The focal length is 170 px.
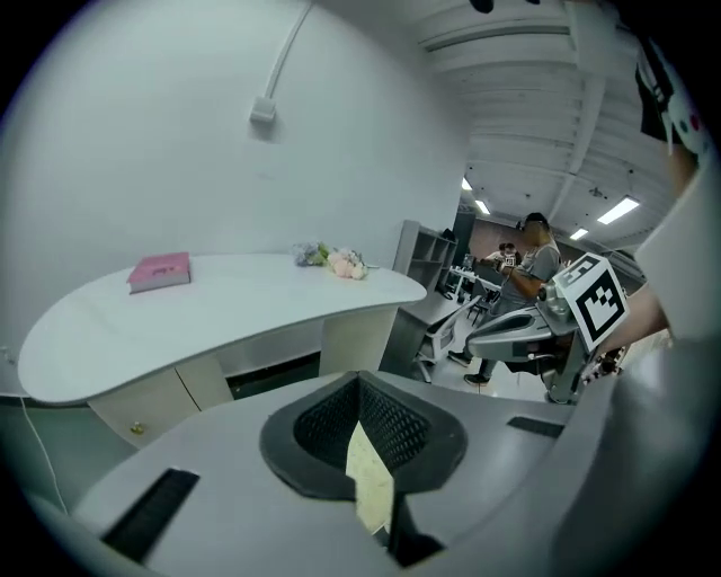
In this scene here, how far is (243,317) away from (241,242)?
46.5 centimetres

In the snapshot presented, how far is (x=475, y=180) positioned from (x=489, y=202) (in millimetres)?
1258

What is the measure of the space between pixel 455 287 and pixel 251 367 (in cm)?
358.1

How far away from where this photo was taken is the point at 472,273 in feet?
9.281

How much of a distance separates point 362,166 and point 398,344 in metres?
1.238

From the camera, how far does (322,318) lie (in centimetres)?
31.9

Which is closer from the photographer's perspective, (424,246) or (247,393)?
(247,393)

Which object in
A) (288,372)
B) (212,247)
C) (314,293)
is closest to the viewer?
(314,293)

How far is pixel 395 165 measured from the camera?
2.855 ft

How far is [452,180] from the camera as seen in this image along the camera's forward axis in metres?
1.305

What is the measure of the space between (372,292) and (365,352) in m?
0.259

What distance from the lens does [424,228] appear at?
3.939 feet

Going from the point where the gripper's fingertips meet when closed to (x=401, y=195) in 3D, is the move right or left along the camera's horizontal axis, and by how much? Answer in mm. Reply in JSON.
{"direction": "right", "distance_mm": 275}

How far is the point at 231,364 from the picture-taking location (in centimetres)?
73.4

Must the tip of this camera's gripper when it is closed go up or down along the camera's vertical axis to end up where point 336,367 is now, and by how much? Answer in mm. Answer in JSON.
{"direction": "down", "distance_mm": 271}

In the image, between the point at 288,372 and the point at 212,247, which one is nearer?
the point at 212,247

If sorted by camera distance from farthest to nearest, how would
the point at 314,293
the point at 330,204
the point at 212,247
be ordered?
the point at 330,204 > the point at 212,247 > the point at 314,293

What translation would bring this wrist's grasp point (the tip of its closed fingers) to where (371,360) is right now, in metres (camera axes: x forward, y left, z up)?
(0.512, -0.044, -0.224)

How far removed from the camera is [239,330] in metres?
0.224

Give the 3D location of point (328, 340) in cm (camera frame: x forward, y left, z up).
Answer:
(64.8, 11.6, -20.8)

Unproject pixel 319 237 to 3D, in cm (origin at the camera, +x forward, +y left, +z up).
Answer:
(77.4, 18.2, 24.3)

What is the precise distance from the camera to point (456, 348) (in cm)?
178.5

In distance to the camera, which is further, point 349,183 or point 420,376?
point 420,376

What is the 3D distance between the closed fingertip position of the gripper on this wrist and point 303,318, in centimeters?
21.0

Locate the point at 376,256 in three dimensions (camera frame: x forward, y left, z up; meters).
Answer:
(1.061, -0.122, 0.204)

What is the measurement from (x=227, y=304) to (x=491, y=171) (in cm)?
386.5

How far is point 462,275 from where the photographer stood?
2796 mm
